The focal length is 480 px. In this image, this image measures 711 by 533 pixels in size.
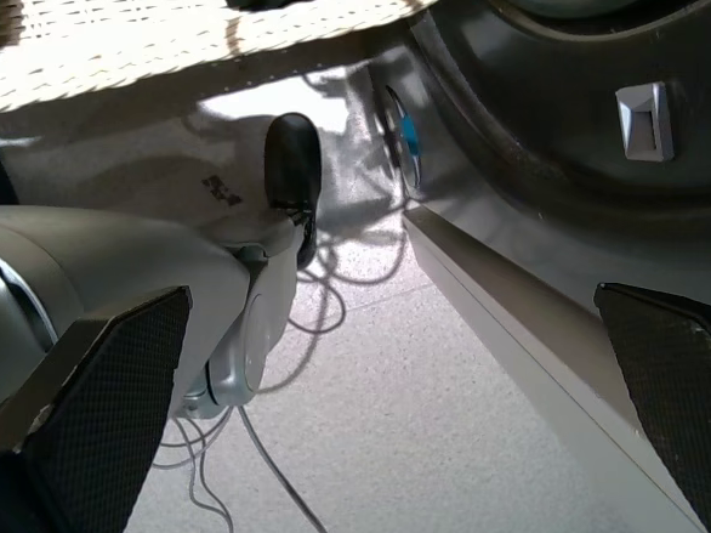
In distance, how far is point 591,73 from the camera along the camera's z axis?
17.9 centimetres

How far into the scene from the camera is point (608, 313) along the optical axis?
9.9 centimetres

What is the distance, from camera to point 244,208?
23.24 inches

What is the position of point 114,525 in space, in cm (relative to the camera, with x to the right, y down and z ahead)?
(-3.6, 3.9, 7.1)

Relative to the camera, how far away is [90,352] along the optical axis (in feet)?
0.230

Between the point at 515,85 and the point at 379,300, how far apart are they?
1.450 ft

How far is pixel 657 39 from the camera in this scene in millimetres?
145

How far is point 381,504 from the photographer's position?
73.3 cm

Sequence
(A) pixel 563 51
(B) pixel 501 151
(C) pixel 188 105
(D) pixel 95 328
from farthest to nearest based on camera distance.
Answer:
(C) pixel 188 105
(B) pixel 501 151
(A) pixel 563 51
(D) pixel 95 328

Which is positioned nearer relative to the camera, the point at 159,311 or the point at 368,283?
the point at 159,311

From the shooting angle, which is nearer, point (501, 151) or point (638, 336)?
point (638, 336)

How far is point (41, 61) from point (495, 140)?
0.239 m

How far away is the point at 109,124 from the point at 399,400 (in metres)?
0.527

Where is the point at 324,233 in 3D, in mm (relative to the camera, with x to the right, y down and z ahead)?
(-40, -43, 617)

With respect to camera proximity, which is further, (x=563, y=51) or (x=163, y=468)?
(x=163, y=468)

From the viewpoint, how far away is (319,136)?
58.4 cm

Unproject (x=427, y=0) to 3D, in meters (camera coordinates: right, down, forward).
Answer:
(0.039, -0.145, 0.254)

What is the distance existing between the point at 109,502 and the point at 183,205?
54.9 cm

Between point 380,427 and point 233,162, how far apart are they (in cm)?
42.6

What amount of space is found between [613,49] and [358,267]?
0.486m

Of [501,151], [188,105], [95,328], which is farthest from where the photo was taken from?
[188,105]

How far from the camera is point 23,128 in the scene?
0.551 meters

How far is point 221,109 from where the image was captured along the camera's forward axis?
22.20 inches
